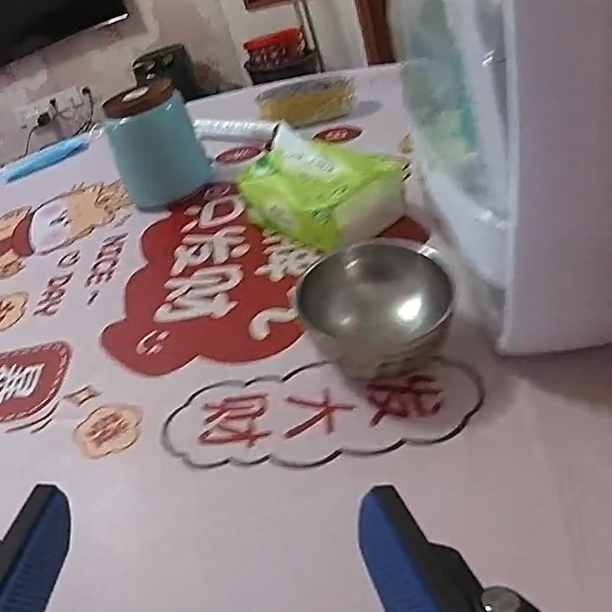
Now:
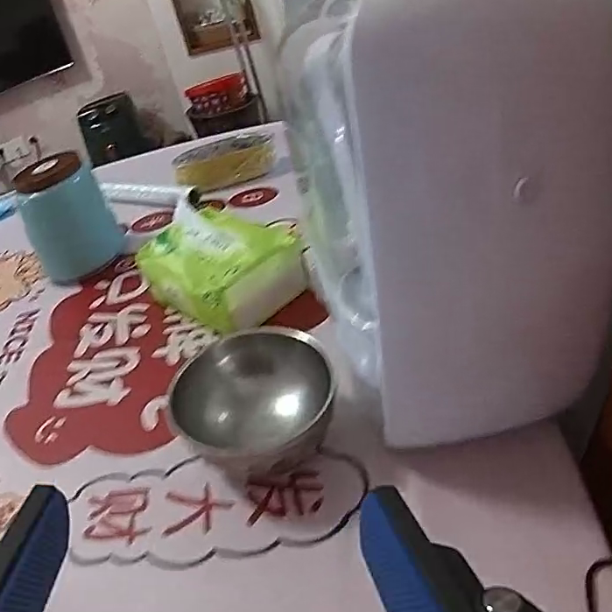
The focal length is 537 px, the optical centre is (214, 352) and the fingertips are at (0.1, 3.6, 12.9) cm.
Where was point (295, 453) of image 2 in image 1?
[418, 354]
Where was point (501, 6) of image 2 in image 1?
out of view
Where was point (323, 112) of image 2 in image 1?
[464, 37]
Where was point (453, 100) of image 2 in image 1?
[590, 29]
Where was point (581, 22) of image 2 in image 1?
out of view
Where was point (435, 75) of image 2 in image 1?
[577, 6]
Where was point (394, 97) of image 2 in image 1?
[545, 20]
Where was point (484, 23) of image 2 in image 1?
out of view
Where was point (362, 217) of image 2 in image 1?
[497, 136]
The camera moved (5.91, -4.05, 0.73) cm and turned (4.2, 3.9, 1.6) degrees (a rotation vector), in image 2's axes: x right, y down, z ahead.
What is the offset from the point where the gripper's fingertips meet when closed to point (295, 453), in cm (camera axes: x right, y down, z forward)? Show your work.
Match in image 1: (418, 354)
Lens distortion: too large to triangulate
Estimated depth ≈ 31.5 cm
Right of the camera ≈ 4.8 cm
Down from the camera ≈ 6.1 cm
From the fingertips = (right, down, depth) − fingertips = (4.8, 6.1, 31.5) − (0.1, 3.6, 12.9) = (4.7, 2.5, 18.6) cm
Between the fingers? no
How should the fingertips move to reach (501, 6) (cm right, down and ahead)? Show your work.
Match in image 1: out of view, so can't triangulate
Estimated depth ≈ 14.3 cm
Right of the camera ≈ 10.3 cm
Down from the camera ≈ -12.5 cm
From the fingertips = (right, down, depth) − fingertips = (10.3, -12.5, 14.3) − (0.1, 3.6, 12.9) = (10.2, -16.1, 1.4) cm
Between the fingers? no
